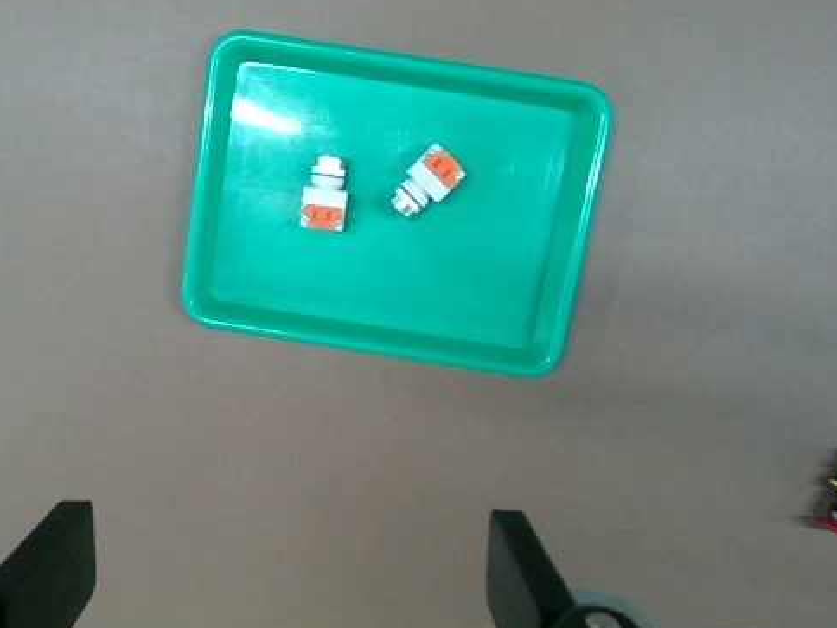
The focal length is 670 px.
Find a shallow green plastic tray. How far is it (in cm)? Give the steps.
Position in the image: (229, 303)
Edges: (194, 175), (589, 235)
Span in pixels = √((589 − 194)² + (235 − 175)²) = 400 px
Real span ≈ 34.0 cm
Depth = focal length × real span / span in pixels = 670 × 34.0 / 400 = 57.0 cm
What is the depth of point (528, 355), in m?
0.596
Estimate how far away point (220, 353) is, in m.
0.621
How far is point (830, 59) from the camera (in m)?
0.560
